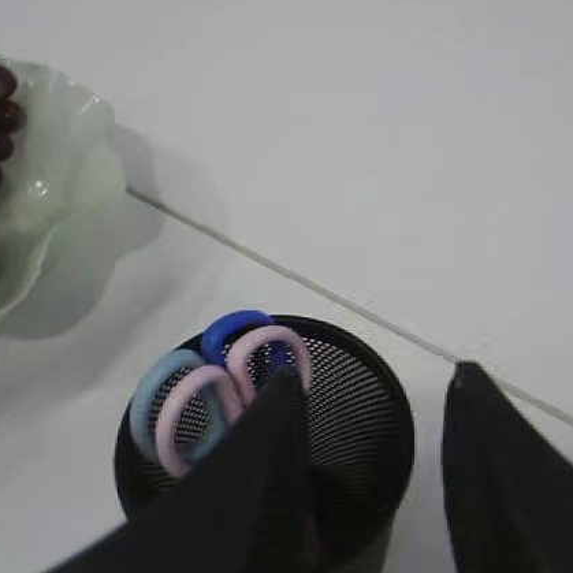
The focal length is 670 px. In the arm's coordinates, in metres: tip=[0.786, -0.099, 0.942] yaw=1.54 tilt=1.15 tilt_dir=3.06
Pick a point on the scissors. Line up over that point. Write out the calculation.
Scissors: pixel (222, 379)
Where the gripper would land: (339, 532)
Error right in the image: about -0.034 m
Error up in the image: about 0.035 m
Image right, in the arm's axes = (cos(yaw), sin(yaw)) = (cos(1.54), sin(1.54)) = (0.031, 1.000)
Image up, in the arm's axes = (-sin(yaw), cos(yaw)) = (-1.000, 0.031)
Move = error right * image right + error up * image up = -0.034 * (0.031, 1.000) + 0.035 * (-1.000, 0.031) = (-0.036, -0.033) m
Target = tip + move = (0.786, -0.099) + (-0.036, -0.033) = (0.750, -0.132) m
Length of the move = sqrt((-0.036)^2 + (-0.033)^2) = 0.049 m
Lined up before moving (within 0.02 m)? 0.049 >= 0.02, so no
